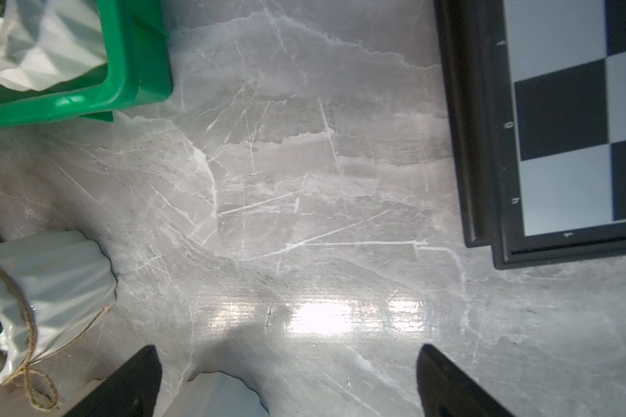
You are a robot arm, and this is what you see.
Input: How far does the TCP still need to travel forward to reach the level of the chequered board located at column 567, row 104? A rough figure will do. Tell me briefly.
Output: Approx. 7 centimetres.
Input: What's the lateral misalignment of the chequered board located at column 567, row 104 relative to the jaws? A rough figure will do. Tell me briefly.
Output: Should be 13 centimetres right.
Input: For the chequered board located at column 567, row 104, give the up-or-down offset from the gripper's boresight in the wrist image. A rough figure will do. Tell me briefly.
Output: Shift 8 centimetres up to line up.
